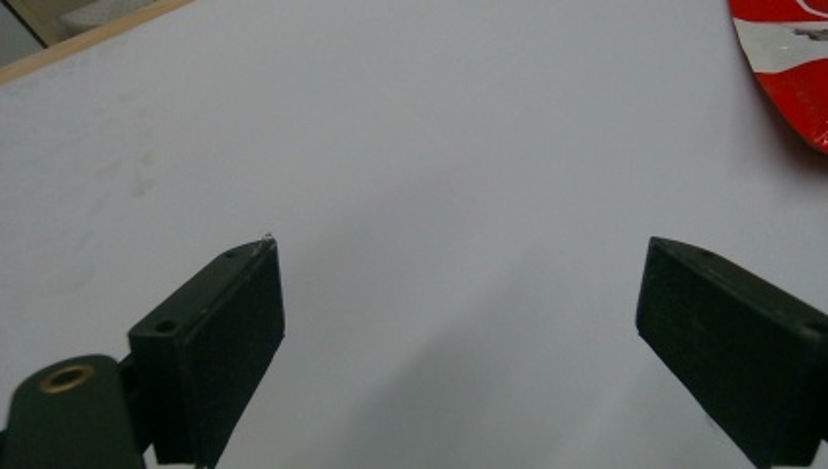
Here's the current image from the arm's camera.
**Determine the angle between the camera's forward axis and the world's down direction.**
36 degrees

